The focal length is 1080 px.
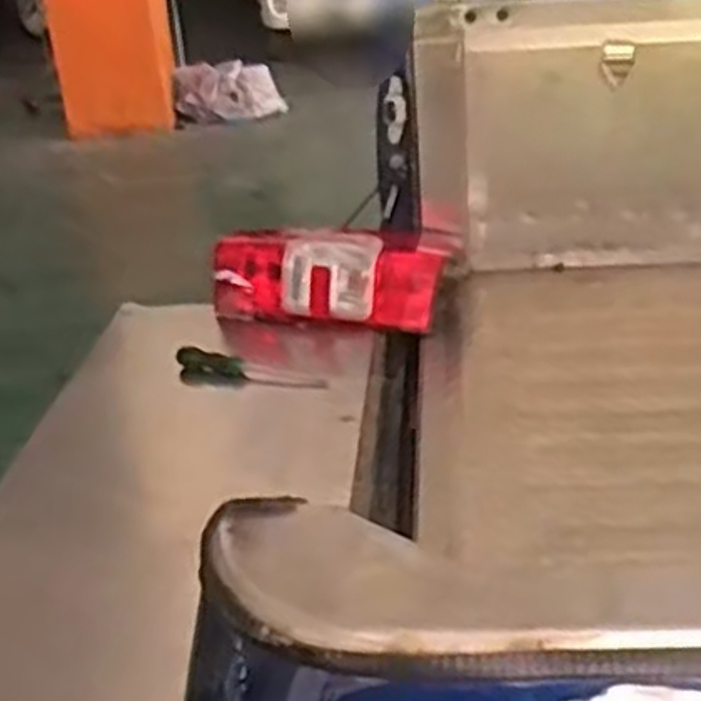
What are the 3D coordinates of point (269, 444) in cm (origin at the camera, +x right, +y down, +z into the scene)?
(-11.5, 13.4, 152.3)

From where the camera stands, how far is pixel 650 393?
5.056 ft

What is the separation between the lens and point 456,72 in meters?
1.754

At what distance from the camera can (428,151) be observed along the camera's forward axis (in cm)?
181.2

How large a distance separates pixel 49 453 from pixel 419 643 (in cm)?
119.5

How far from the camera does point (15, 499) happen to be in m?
1.356

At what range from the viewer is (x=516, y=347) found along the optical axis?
165.8 cm

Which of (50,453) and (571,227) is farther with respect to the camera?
(571,227)

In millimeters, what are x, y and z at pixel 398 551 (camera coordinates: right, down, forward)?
(18, 77, 410)

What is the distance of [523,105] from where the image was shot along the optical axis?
5.856 feet

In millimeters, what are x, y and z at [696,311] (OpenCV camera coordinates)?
(562, -64, 1737)

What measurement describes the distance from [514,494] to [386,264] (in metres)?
0.612

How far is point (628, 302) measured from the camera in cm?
175.7

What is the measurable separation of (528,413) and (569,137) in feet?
1.848

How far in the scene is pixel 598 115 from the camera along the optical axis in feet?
5.905

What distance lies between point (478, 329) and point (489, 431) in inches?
12.18

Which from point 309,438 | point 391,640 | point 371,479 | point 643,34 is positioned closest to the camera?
point 391,640

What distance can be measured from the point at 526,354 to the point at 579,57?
0.511 metres

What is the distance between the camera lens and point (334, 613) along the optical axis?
15.16 inches

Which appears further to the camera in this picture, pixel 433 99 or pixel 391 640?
pixel 433 99

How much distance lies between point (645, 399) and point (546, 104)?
1.815ft

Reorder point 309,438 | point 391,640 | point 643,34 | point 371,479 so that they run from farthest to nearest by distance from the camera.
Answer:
point 643,34
point 309,438
point 371,479
point 391,640

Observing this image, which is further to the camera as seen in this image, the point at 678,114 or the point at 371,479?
the point at 678,114
